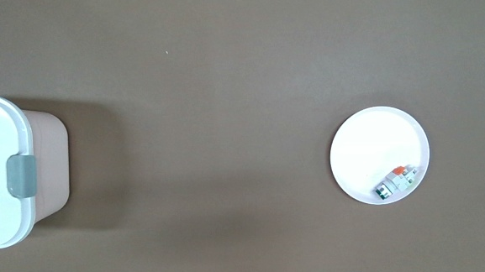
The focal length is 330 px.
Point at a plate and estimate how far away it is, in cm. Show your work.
Position in the image: (380, 139)
Edges: (330, 155), (429, 155)
Size in the image = 429 - 330 = 99 px
Physical size ≈ 18.4 cm
Depth = focal length × physical size / size in the image = 330 × 18.4 / 99 = 61.3 cm
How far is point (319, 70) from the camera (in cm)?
60.6
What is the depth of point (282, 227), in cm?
64.5
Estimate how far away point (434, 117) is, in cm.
61.1
